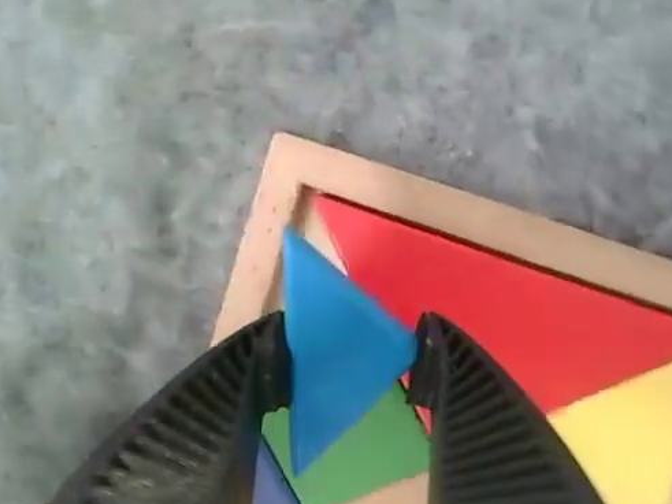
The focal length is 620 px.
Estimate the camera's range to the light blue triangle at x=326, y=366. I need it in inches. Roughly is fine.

5 in

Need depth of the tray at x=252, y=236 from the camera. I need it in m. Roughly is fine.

0.15 m

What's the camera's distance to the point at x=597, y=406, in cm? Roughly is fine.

14 cm

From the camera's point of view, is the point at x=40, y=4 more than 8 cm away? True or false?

True

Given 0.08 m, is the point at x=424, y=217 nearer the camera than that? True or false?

False

